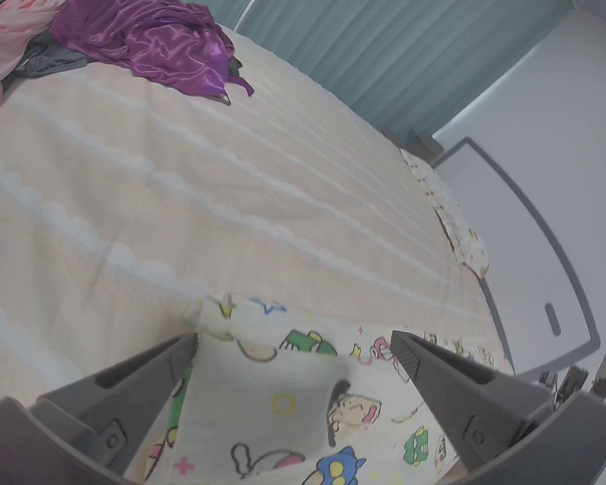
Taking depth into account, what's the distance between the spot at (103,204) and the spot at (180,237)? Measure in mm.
Looks like 64 millimeters.
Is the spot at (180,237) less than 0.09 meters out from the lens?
no
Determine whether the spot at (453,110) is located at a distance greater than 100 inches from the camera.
no
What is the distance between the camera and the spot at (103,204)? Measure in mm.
108 millimeters or so.
